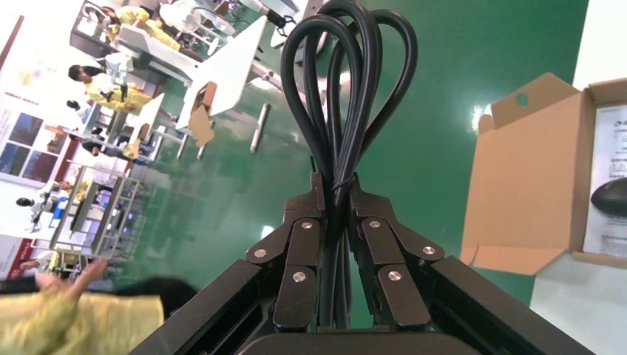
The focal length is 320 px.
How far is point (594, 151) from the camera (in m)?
0.458
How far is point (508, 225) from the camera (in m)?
0.522
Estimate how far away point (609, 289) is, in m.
0.403
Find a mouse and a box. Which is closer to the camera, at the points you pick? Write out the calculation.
Mouse: at (609, 198), depth ≈ 41.4 cm
Box: at (525, 185), depth ≈ 50.7 cm
Depths: 41.4 < 50.7
Closer to the camera: mouse
